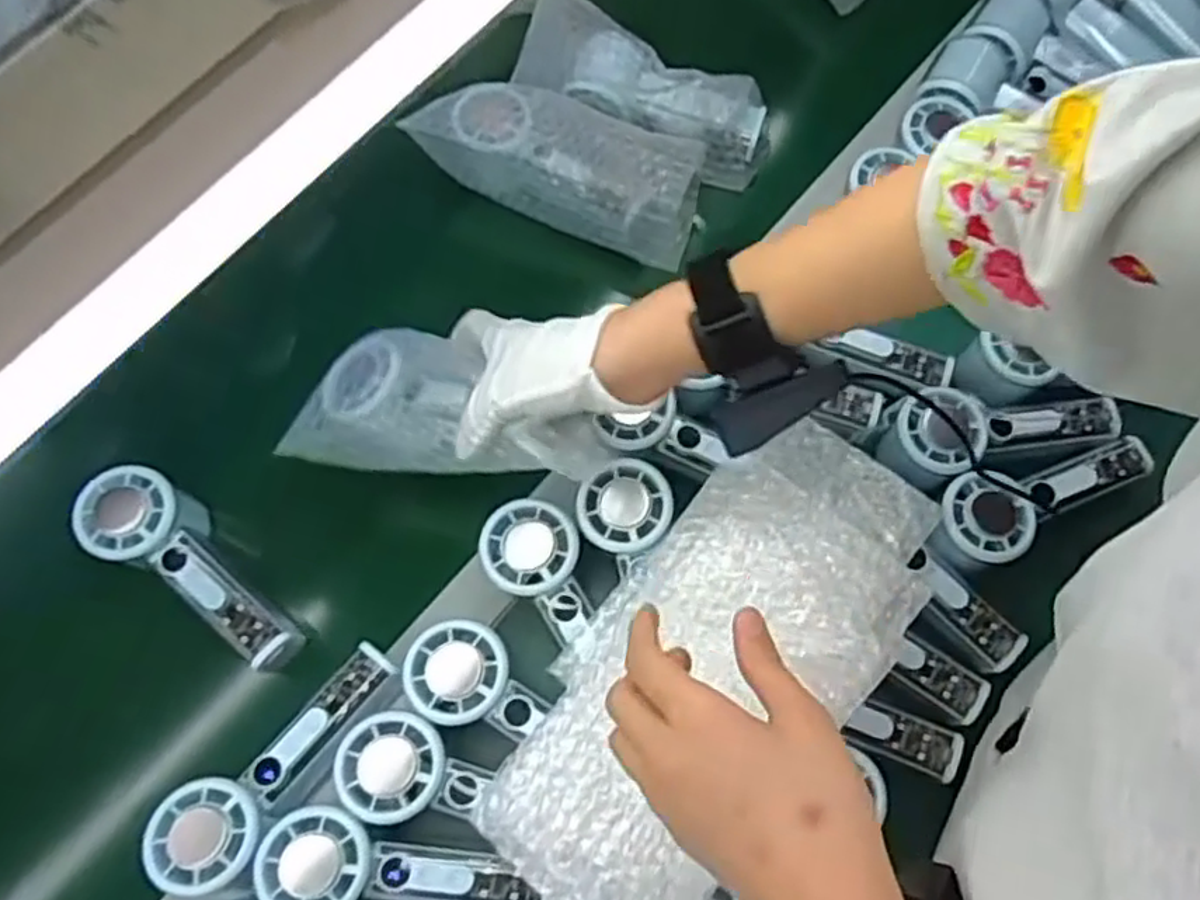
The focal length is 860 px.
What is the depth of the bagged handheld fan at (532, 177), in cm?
62.8
